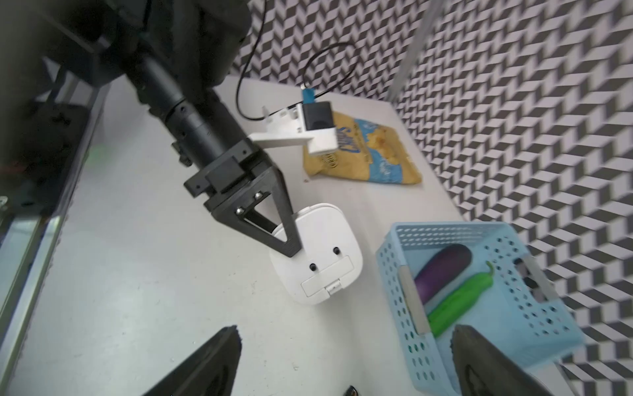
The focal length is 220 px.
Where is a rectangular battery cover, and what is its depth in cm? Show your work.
Position in the image: (327, 278)
Edges: (303, 290), (351, 261)
Span in the image = sqrt((351 - 303)**2 + (290 - 261)**2) = 56 px
Physical span ~ 4.9 cm
Depth = focal length * physical span / span in the image = 220 * 4.9 / 56 = 19.2 cm
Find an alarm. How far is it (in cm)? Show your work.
Position in the image: (325, 236)
Edges: (277, 274), (353, 233)
Span in the image = sqrt((353 - 277)**2 + (274 - 233)**2) = 86 px
Physical span ~ 7.9 cm
Depth = focal length * physical span / span in the image = 220 * 7.9 / 86 = 20.2 cm
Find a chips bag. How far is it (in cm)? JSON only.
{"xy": [363, 154], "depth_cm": 52.8}
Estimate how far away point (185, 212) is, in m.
0.33
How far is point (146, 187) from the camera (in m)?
0.33
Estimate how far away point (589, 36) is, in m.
0.35
